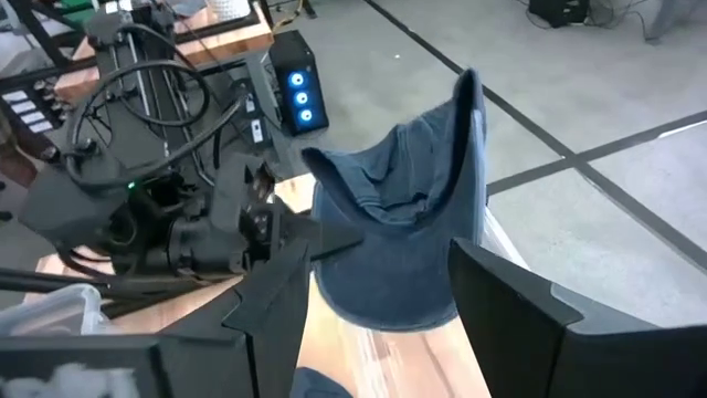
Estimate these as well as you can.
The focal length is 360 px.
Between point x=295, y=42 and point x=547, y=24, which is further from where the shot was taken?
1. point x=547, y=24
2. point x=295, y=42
1
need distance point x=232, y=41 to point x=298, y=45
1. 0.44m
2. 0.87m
2
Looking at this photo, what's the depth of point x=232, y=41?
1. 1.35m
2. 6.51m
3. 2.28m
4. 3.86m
1
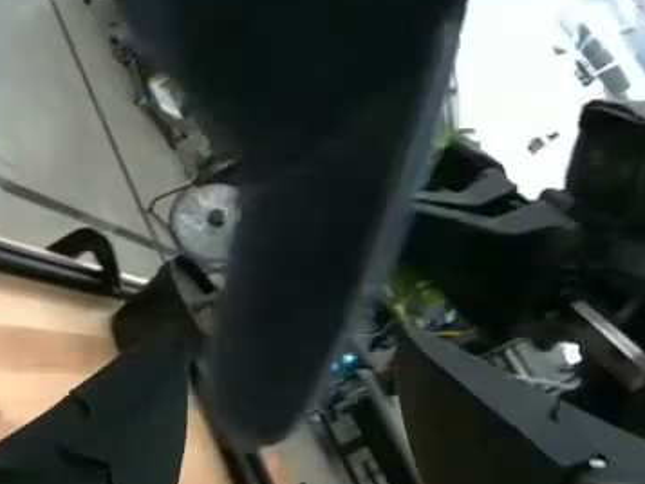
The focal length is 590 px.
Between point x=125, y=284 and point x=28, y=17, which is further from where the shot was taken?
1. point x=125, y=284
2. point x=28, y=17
2
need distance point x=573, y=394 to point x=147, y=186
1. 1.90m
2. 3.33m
2
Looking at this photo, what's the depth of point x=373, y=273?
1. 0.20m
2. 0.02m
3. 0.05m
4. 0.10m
4
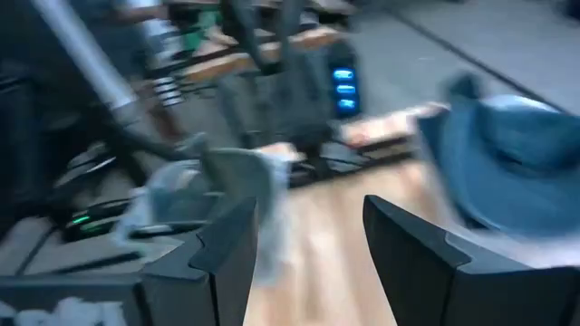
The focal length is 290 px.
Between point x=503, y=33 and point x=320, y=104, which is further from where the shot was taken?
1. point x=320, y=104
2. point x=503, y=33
2
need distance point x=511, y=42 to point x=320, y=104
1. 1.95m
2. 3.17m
2
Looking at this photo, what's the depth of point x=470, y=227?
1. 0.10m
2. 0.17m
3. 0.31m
3
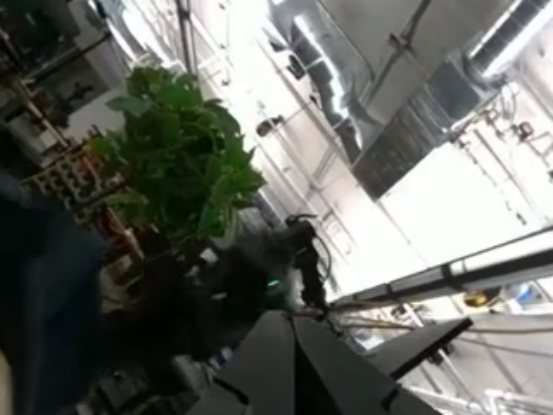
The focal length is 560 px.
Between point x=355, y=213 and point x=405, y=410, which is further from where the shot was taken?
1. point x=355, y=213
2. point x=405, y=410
1
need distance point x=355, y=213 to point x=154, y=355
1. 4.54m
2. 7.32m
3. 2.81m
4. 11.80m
1
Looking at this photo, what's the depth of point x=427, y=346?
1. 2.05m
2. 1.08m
2
